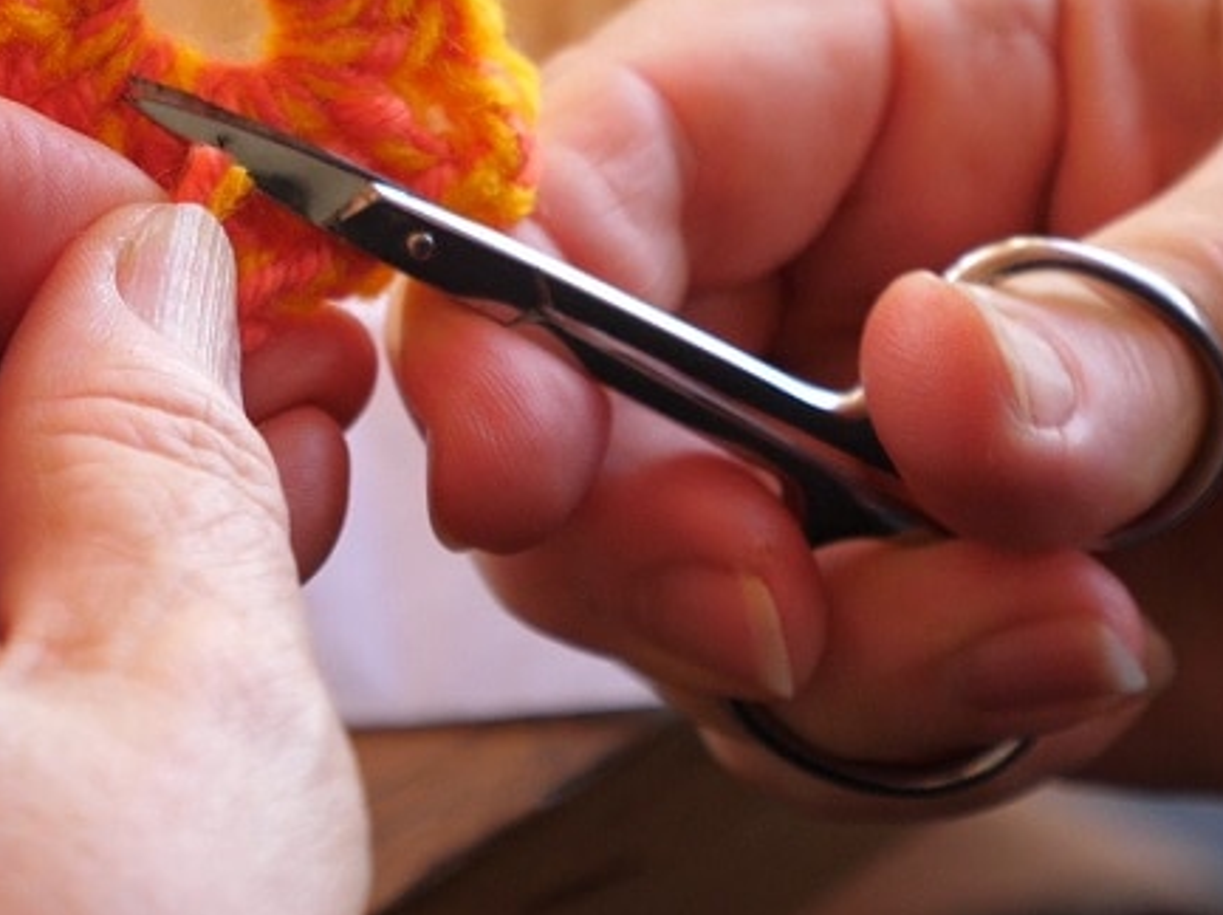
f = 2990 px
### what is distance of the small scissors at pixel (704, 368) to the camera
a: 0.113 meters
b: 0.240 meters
b

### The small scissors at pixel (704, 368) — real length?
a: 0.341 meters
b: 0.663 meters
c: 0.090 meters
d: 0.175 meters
c

